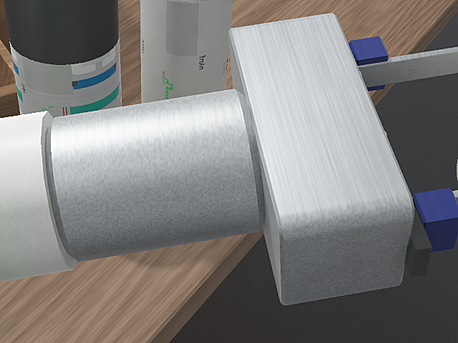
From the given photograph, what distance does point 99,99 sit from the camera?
0.534 metres

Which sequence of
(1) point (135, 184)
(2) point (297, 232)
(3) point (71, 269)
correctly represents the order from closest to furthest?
(2) point (297, 232) → (1) point (135, 184) → (3) point (71, 269)

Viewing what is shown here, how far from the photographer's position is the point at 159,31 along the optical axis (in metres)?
0.601

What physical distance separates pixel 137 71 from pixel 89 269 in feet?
0.879

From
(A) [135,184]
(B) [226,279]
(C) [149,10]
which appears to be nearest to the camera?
(A) [135,184]

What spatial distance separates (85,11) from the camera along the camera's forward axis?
48.3 centimetres

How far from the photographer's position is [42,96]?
1.708 feet

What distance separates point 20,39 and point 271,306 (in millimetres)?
1077

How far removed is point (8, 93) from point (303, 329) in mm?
990

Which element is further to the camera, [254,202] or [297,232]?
[254,202]

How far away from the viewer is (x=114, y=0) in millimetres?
502

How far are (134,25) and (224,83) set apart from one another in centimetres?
21.8

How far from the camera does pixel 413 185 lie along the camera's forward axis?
1.792m

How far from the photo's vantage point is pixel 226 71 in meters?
0.655

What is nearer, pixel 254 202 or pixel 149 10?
pixel 254 202

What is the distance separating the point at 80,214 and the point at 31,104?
0.927ft

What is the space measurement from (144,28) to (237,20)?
0.260 meters

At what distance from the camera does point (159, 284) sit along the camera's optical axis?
559mm

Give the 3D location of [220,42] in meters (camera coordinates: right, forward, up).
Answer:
(-0.007, 0.618, 0.106)

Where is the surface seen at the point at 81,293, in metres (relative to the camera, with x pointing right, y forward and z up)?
(-0.108, 0.548, -0.089)

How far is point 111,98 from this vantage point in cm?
54.4

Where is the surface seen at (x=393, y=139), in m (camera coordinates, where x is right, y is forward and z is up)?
(0.420, 1.920, 0.082)

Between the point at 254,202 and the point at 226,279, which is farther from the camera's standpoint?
the point at 226,279
